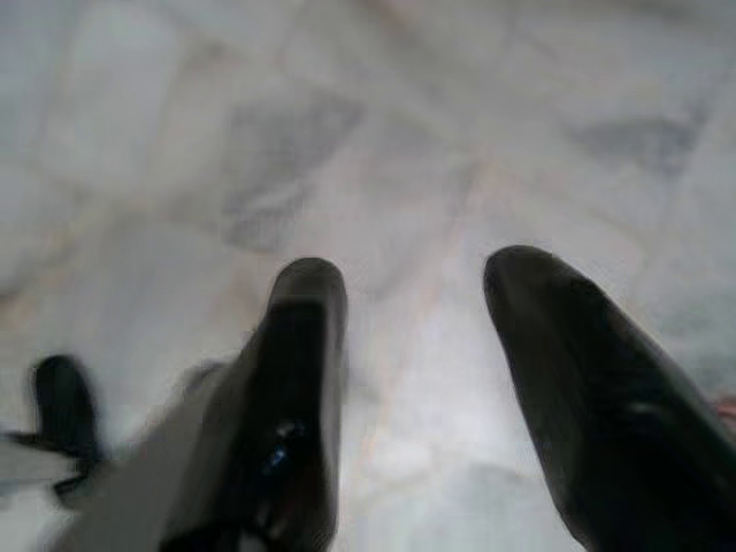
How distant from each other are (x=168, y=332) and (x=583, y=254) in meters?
0.60

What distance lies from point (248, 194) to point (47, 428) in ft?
1.31

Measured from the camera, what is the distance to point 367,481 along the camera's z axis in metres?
0.64

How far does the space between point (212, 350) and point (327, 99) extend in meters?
0.39

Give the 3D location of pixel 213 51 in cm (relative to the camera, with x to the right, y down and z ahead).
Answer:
(-22.1, -32.2, 66.7)

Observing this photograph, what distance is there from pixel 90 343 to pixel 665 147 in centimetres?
93.0

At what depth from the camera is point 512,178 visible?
0.68 meters

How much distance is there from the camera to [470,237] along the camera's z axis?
0.67 meters

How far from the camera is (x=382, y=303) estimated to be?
0.66 meters

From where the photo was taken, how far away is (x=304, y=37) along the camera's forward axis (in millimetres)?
674

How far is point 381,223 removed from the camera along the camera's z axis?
0.66 metres

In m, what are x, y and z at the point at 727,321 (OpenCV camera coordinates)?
(0.541, 0.071, 0.687)

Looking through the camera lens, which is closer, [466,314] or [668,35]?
[466,314]

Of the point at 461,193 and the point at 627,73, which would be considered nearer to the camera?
the point at 461,193

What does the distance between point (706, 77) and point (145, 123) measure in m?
0.96

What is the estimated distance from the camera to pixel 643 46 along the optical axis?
855mm

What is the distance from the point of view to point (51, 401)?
23.65 inches

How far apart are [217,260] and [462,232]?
13.71 inches

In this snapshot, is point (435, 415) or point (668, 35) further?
point (668, 35)

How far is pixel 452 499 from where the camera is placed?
25.40 inches

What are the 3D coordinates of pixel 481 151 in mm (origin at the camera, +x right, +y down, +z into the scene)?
(169, -180, 678)
